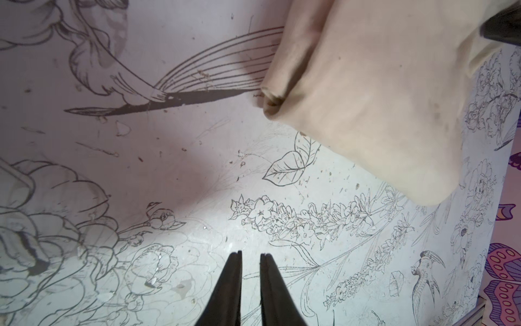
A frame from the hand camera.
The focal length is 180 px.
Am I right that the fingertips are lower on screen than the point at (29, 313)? No.
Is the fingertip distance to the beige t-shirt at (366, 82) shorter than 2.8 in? No.
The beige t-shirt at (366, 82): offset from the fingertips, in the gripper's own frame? Right by 2.5 in / up by 3.1 in / forward by 1.9 in.
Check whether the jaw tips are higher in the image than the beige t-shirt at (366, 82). No.
